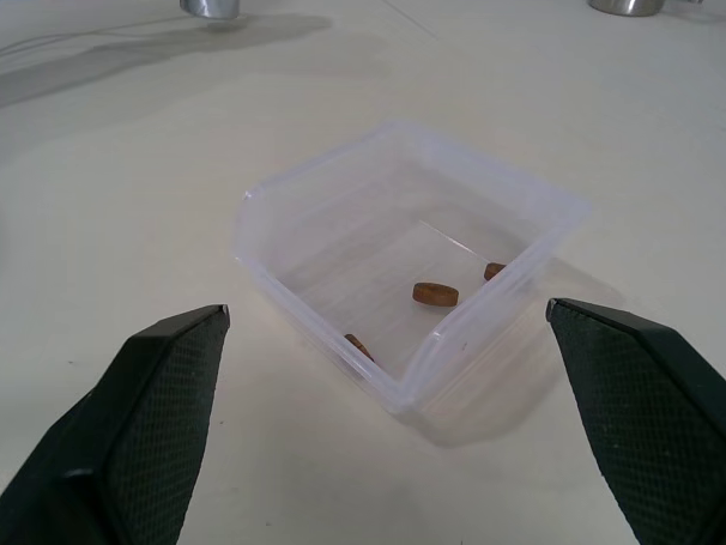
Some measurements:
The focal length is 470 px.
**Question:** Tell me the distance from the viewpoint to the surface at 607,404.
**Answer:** 8.2cm

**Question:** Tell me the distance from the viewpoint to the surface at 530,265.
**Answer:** 20.9cm

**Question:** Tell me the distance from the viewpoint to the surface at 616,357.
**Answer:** 8.0cm

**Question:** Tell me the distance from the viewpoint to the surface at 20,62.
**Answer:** 38.9cm

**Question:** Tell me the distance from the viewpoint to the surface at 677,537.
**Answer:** 6.5cm

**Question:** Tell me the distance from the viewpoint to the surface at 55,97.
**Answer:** 34.7cm

